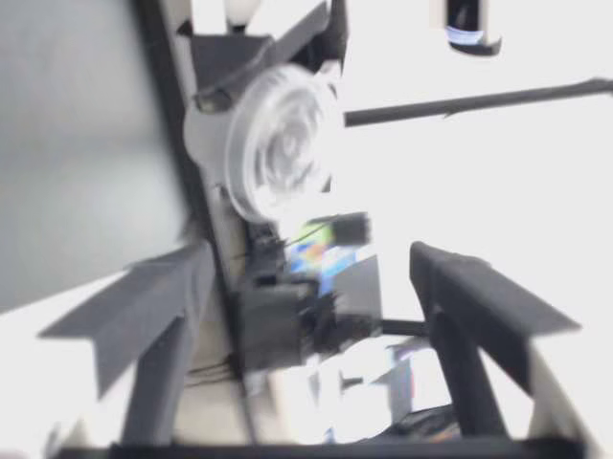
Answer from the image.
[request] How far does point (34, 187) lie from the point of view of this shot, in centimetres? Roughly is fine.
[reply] That's 32 cm.
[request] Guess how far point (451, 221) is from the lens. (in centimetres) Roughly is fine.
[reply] Its depth is about 98 cm.
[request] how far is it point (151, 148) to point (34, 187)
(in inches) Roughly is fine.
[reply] About 7 in.
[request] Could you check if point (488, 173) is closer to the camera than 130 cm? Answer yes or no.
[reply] yes
